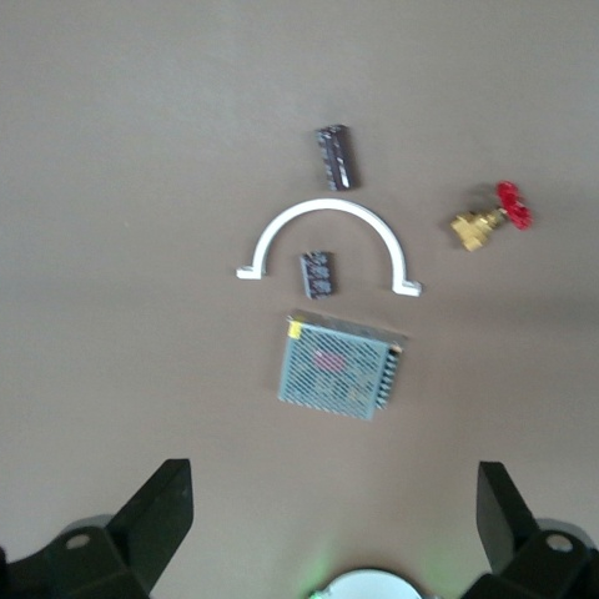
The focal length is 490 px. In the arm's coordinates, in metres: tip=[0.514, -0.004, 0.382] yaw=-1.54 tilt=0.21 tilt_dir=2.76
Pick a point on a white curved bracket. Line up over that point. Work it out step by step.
White curved bracket: at (401, 286)
Spot straight below the gripper: (384, 264)
Gap right in the image ≈ 0.018 m
Gap up in the image ≈ -0.019 m
Image right, in the arm's axes = (cos(yaw), sin(yaw)) = (cos(-1.54), sin(-1.54)) = (0.031, -1.000)
Image up, in the arm's axes = (-sin(yaw), cos(yaw)) = (1.000, 0.031)
Move = gap right × image right + gap up × image up = 0.018 × (0.031, -1.000) + (-0.019) × (1.000, 0.031) = (-0.018, -0.019) m
New position = tip + move = (0.514, -0.004) + (-0.018, -0.019) = (0.496, -0.023) m
Distance to move = √((-0.018)² + (-0.019)²) = 0.026 m
Lined up before moving (within 0.02 m)? 0.026 ≥ 0.02, so no
